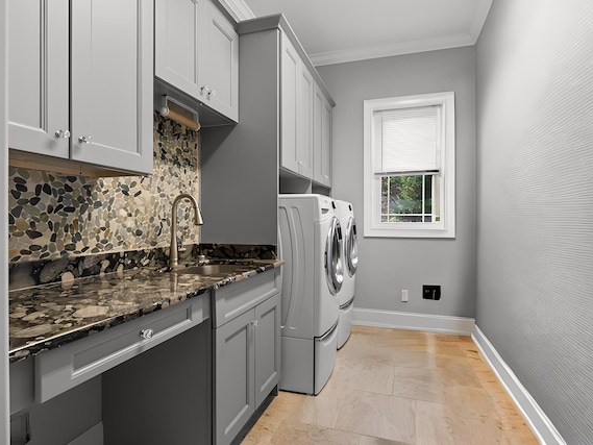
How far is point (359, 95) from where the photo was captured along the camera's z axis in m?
3.76

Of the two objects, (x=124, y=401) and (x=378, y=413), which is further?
(x=378, y=413)

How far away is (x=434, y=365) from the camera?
268 centimetres

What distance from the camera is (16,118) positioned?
3.45ft

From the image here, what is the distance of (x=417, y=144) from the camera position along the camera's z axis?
3.63 meters

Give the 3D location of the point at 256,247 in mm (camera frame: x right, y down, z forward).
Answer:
(-262, 167, 2383)

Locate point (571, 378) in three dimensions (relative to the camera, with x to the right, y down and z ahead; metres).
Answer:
(1.16, 0.66, 1.44)

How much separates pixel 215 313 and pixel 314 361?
1.00 m

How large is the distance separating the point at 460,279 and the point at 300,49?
2572mm

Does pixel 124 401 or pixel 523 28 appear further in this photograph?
pixel 523 28

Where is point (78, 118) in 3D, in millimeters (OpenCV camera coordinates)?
(-741, -356, 1242)

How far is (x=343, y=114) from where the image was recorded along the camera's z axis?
3.83 metres

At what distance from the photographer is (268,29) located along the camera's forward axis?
7.54ft

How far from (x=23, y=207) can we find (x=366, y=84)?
128 inches

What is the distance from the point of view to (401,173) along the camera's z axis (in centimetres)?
368

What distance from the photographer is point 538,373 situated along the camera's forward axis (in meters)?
1.78

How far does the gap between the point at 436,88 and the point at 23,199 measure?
136 inches

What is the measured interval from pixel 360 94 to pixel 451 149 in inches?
44.1

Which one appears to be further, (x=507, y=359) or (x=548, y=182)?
(x=507, y=359)

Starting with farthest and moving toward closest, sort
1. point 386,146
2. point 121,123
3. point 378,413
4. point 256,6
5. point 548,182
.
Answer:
point 386,146, point 256,6, point 378,413, point 548,182, point 121,123

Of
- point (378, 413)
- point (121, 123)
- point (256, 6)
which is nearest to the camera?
point (121, 123)

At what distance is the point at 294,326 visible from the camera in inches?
91.7

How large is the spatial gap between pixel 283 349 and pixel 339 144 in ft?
7.66
